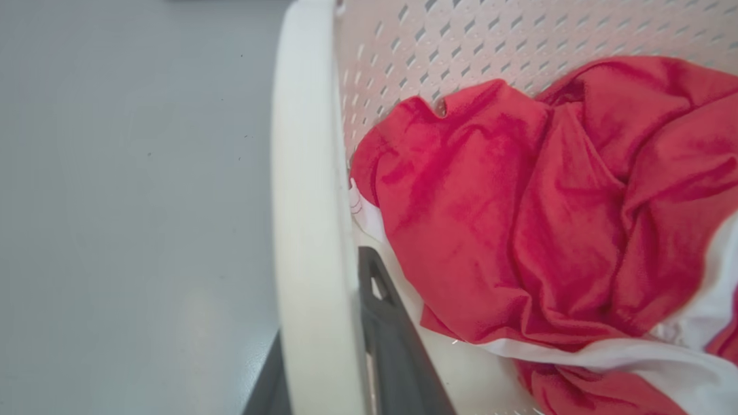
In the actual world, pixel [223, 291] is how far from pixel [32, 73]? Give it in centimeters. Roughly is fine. Just about 34 centimeters.
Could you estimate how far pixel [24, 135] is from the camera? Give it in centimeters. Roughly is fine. Approximately 34 centimeters.
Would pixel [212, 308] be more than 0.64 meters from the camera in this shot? No
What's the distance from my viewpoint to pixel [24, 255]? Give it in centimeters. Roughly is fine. Depth: 31 centimeters.
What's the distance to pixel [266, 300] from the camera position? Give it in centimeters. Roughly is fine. It's roughly 35 centimeters from the lens.
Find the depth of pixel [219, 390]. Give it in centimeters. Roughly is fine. Its depth is about 32 centimeters.
